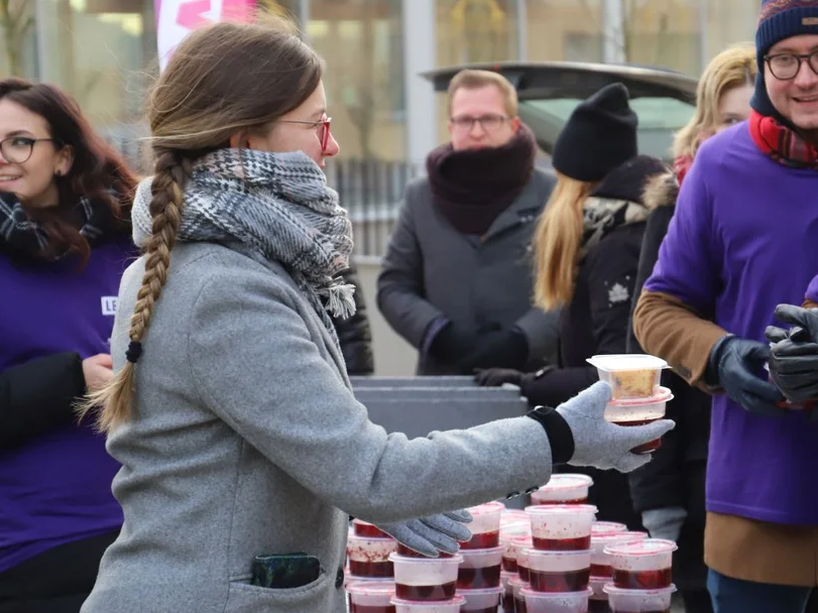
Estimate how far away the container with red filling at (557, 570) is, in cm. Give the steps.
Endpoints: (527, 569), (590, 569)
Real size ~ 13.9 cm
Apparent size = 590 - 527 = 63 px
Focal length ~ 1470 px
Distance from the camera = focal length * real size / apparent size = 1470 * 13.9 / 63 = 324.3 cm
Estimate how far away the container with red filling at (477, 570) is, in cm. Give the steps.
Endpoints: (459, 567), (501, 567)
Real size ~ 9.7 cm
Apparent size = 501 - 459 = 42 px
Distance from the camera = focal length * real size / apparent size = 1470 * 9.7 / 42 = 339.5 cm
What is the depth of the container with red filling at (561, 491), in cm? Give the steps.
Endpoints: (530, 494), (589, 492)
Real size ~ 14.3 cm
Apparent size = sqrt((589 - 530)**2 + (494 - 492)**2) = 59 px
Distance from the camera = focal length * real size / apparent size = 1470 * 14.3 / 59 = 356.3 cm
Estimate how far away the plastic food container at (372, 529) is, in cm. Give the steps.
Endpoints: (351, 523), (391, 537)
Real size ~ 9.8 cm
Apparent size = sqrt((391 - 351)**2 + (537 - 523)**2) = 42 px
Distance from the camera = focal length * real size / apparent size = 1470 * 9.8 / 42 = 343.0 cm
